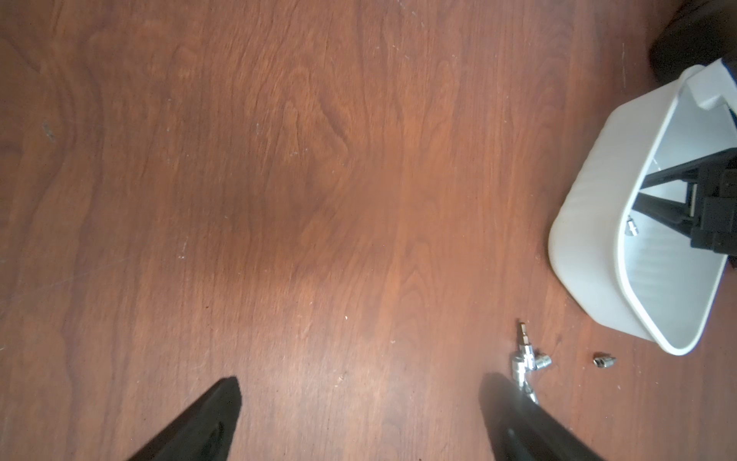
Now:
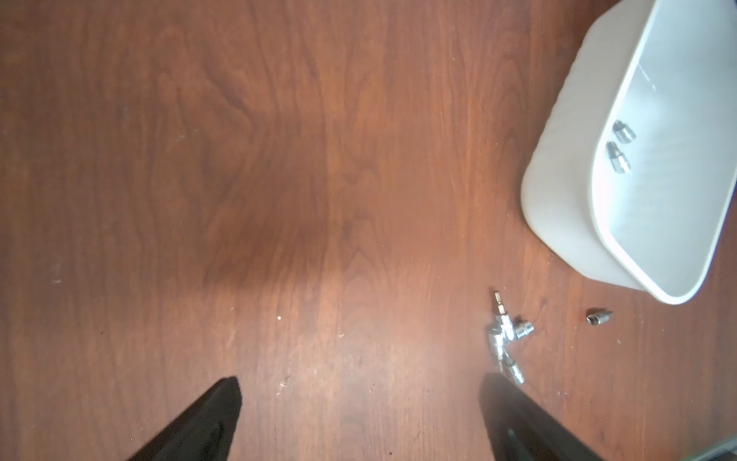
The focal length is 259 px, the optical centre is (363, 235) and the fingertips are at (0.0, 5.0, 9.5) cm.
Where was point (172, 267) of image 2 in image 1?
[270, 260]
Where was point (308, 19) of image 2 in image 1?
[400, 75]
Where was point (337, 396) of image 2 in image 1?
[382, 397]
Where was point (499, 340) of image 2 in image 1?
[522, 368]
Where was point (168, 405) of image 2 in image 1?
[247, 381]
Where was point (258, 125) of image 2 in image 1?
[352, 152]
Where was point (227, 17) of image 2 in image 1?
[342, 65]
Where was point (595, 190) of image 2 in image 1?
[620, 246]
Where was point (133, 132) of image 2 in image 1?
[260, 144]
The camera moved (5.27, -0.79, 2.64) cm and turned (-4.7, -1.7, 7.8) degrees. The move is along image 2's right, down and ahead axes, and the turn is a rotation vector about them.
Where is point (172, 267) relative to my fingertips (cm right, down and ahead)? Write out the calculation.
Same point in image 1: (270, 260)
Lens distortion: small
Without the rotation = (270, 260) rotated by (4.7, 1.7, -7.8) degrees = (282, 250)
Shift in x = 282 - 172 = 110 px
Pixels from centre = 282 - 363 = -81 px
Depth = (focal length * move right - pixels from centre * move ahead) / shift = (259 * 5.27 - (-81) * 2.64) / 110 = (1364.93 - (-213.84)) / 110 = 1578.77 / 110 = 14.4 cm
Right of the camera = (x - centre x) * depth / focal length = (172 - 363) * 14.4 / 259 = -10.6 cm
Down from the camera = (y - centre y) * depth / focal length = (267 - 235) * 14.4 / 259 = 1.8 cm
From the fingertips = (right, down, depth) - fingertips = (-10.6, 1.8, 14.4) - (0.0, 5.0, 9.5) = (-10.6, -3.2, 4.9) cm
Is that point where the fingertips would close? no
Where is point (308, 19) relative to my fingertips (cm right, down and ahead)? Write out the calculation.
Same point in image 1: (400, 75)
Lens distortion: small
Without the rotation = (400, 75) rotated by (4.7, 1.7, -7.8) degrees = (385, 39)
Shift in x = 385 - 308 = 77 px
Pixels from centre = 385 - 363 = 22 px
Depth = (focal length * move right - pixels from centre * move ahead) / shift = (259 * 5.27 - 22 * 2.64) / 77 = (1364.93 - 58.08) / 77 = 1306.85 / 77 = 17.0 cm
Right of the camera ~ -3.6 cm
Down from the camera ~ -13.3 cm
From the fingertips = (right, down, depth) - fingertips = (-3.6, -13.3, 17.0) - (0.0, 5.0, 9.5) = (-3.6, -18.3, 7.5) cm
Is that point where the fingertips would close? no
